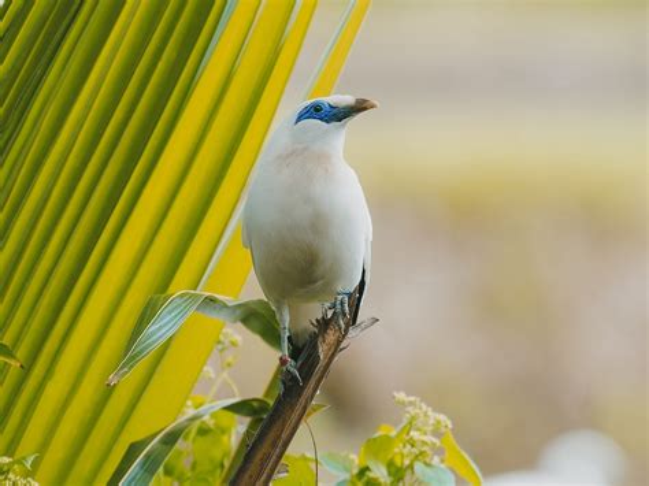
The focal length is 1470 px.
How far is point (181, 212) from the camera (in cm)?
105.2
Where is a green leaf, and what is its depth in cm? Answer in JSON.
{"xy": [180, 311], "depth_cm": 91.4}
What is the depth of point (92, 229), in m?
1.026
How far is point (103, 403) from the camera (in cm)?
103.3
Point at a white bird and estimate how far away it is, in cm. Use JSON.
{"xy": [310, 218], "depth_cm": 99.2}
